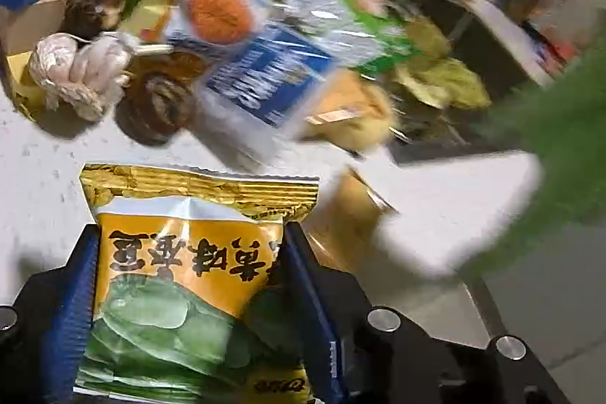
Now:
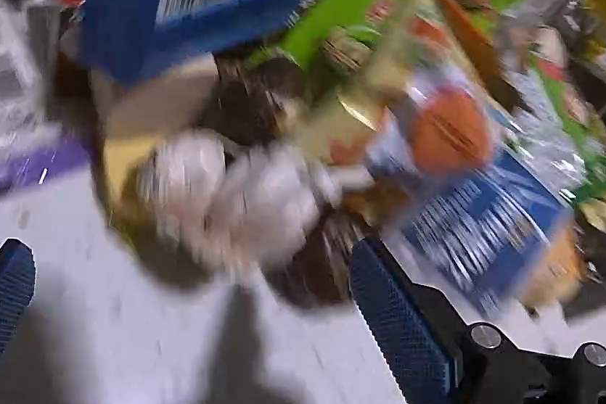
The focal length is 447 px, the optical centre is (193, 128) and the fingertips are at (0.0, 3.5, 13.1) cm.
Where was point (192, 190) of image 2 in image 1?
[59, 65]
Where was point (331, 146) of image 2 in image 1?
[142, 33]
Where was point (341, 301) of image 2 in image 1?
[174, 131]
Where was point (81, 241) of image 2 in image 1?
[0, 119]
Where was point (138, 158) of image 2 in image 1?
[27, 59]
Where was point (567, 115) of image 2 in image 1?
[361, 10]
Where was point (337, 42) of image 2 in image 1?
out of view
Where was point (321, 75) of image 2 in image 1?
out of view
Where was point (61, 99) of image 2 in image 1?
out of view
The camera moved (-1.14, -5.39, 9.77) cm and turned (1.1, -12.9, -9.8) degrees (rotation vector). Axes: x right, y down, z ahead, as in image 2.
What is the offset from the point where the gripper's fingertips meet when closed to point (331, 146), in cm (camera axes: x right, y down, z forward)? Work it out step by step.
In image 1: (142, 33)
Lens distortion: small
Without the rotation = (142, 33) rotated by (-1.1, 12.9, 9.8) degrees = (259, 43)
Disparity in y = 43 - 146 = -103 px
Pixels from centre = 43 - 128 = -85 px
Depth = (focal length * move down - pixels from centre * move ahead) / disparity = (447 * (-5.39) - (-85) * 9.77) / (-103) = (-2409.33 - (-830.45)) / (-103) = -1578.88 / (-103) = 15.3 cm
Right of the camera: about 4.9 cm
Down from the camera: about 0.6 cm
From the fingertips = (right, down, depth) - fingertips = (4.9, 0.6, 15.3) - (0.0, 3.5, 13.1) = (4.9, -2.9, 2.2) cm
Between the fingers? no
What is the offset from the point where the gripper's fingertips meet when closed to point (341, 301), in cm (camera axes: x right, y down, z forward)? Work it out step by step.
In image 1: (174, 131)
Lens distortion: too large to triangulate
Depth by eye: about 14.4 cm
Right of the camera: about 5.2 cm
Down from the camera: about 6.1 cm
From the fingertips = (right, down, depth) - fingertips = (5.2, 6.1, 14.4) - (0.0, 3.5, 13.1) = (5.2, 2.6, 1.3) cm
Between the fingers? no
